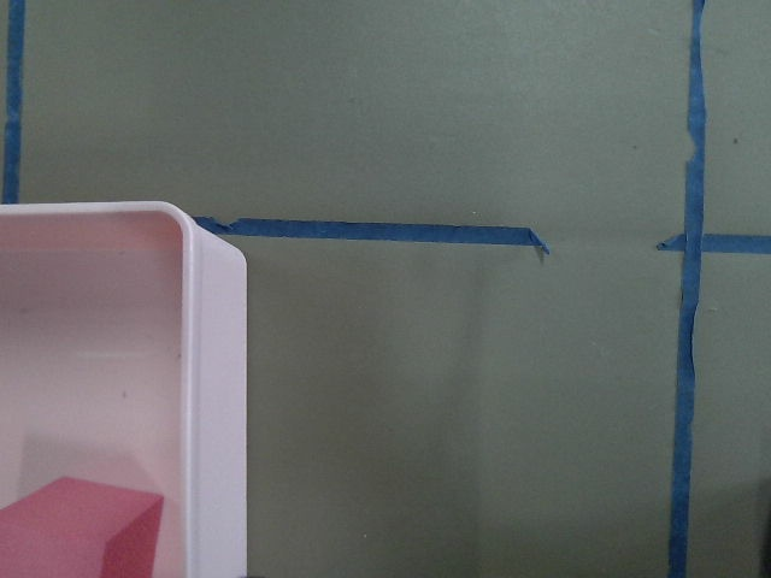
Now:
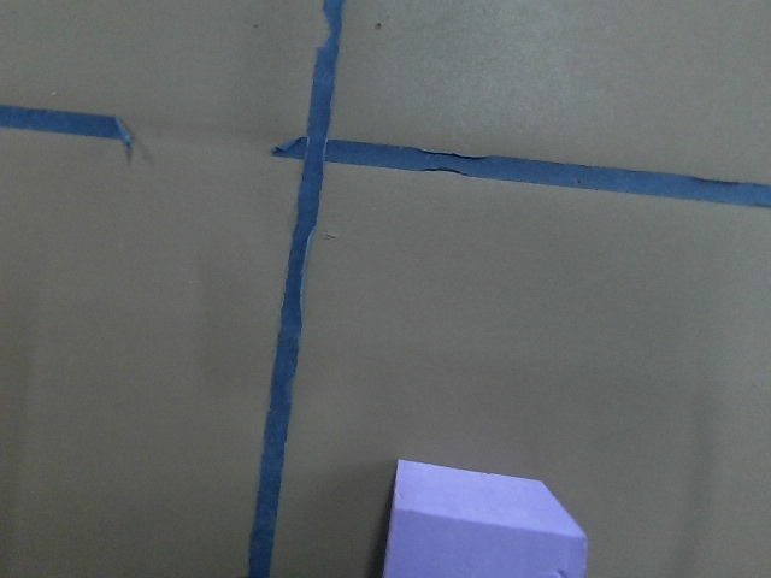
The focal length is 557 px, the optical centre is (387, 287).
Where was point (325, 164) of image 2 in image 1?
[702, 254]
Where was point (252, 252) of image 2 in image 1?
[649, 326]
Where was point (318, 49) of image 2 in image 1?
[687, 163]
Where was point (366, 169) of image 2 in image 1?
[736, 255]
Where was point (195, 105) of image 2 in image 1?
[592, 214]
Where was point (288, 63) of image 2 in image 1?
[664, 175]
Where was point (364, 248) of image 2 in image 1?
[739, 317]
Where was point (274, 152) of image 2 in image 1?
[659, 247]
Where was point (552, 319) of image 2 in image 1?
out of view
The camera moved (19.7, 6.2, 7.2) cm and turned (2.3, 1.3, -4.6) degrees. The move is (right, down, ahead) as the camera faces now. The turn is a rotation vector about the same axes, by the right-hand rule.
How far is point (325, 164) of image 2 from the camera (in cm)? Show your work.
Match in image 1: (702, 254)
Lens distortion: small
Corrected for the turn = (702, 254) rotated by (-2.3, -1.3, 4.6) degrees = (686, 301)
Parallax in x = 686 - 325 = 361 px
Pixels from centre = 686 - 387 = 299 px
Depth = (focal length * move right - pixels from centre * move ahead) / parallax = (557 * 19.7 - 299 * 7.2) / 361 = (10972.9 - 2152.8) / 361 = 8820.1 / 361 = 24.4 cm
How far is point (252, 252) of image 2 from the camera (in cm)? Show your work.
Match in image 1: (649, 326)
Lens distortion: small
Corrected for the turn = (649, 326) rotated by (-2.3, -1.3, 4.6) degrees = (630, 368)
Parallax in x = 630 - 252 = 378 px
Pixels from centre = 630 - 387 = 243 px
Depth = (focal length * move right - pixels from centre * move ahead) / parallax = (557 * 19.7 - 243 * 7.2) / 378 = (10972.9 - 1749.6) / 378 = 9223.3 / 378 = 24.4 cm
